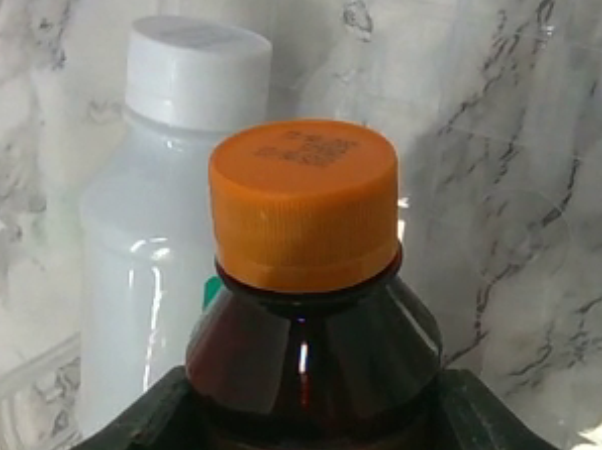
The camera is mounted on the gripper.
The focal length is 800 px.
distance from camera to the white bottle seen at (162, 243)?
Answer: It's about 0.164 metres away.
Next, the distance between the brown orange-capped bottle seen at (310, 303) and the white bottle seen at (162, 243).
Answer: Estimated: 0.057 metres.
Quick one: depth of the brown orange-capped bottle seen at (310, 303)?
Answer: Approximately 0.116 metres.
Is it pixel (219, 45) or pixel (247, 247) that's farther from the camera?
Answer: I think pixel (219, 45).
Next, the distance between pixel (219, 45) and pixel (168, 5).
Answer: That's roughly 0.047 metres.
